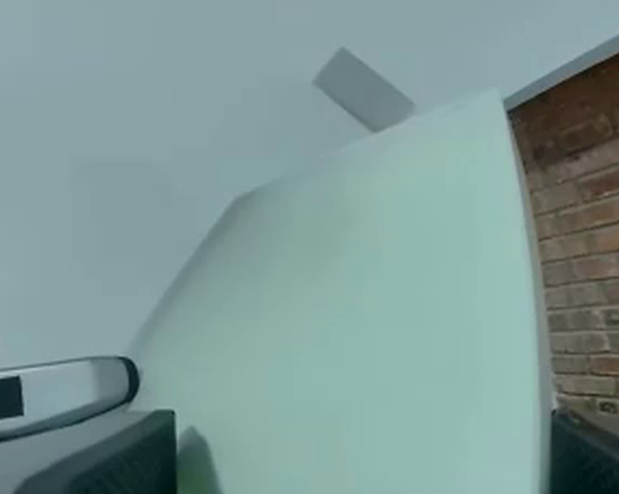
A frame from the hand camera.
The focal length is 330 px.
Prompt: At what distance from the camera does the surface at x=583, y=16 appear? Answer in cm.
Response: about 40.5 centimetres

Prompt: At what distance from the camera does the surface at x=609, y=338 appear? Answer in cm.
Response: about 58.1 centimetres

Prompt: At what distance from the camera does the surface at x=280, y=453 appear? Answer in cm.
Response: about 7.4 centimetres

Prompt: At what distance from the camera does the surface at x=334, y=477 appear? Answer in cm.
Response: about 6.2 centimetres

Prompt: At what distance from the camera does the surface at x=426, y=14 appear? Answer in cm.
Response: about 70.1 centimetres

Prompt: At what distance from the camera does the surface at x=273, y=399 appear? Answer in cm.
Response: about 8.7 centimetres

